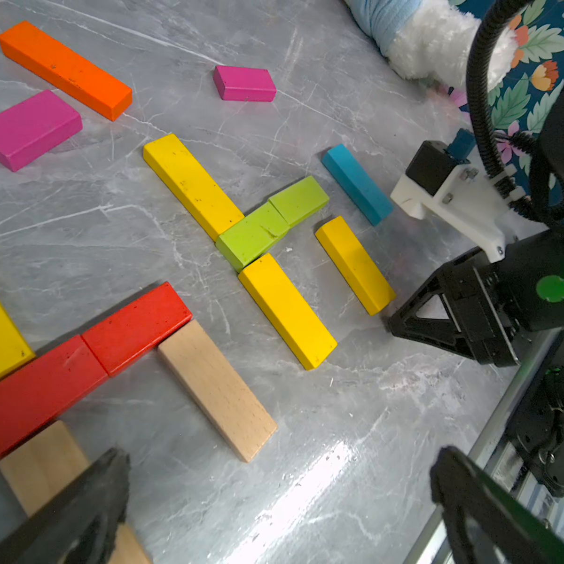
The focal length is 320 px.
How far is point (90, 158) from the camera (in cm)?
24.2
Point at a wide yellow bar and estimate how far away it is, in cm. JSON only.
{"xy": [170, 159], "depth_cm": 25.5}
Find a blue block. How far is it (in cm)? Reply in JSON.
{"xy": [340, 161], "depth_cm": 33.8}
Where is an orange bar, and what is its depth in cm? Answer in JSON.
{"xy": [27, 43], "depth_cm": 24.1}
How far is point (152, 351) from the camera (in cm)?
21.1
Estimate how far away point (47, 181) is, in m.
0.224
